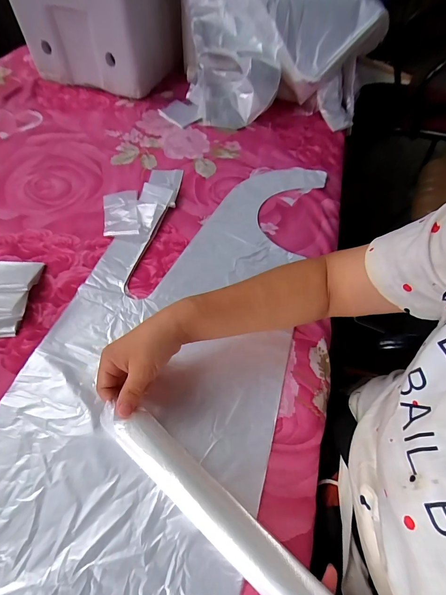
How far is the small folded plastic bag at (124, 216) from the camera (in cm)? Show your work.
Edge pixels: (121, 191), (121, 236)
True size ≈ 7.6 cm
Size in the image = 236 − 191 = 45 px
Focal length ≈ 290 px
Depth = focal length × true size / size in the image = 290 × 7.6 / 45 = 49.0 cm
